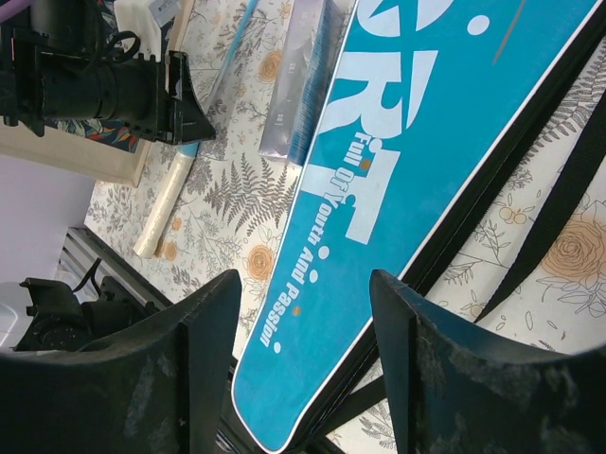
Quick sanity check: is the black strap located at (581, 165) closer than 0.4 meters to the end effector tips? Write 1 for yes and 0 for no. 1
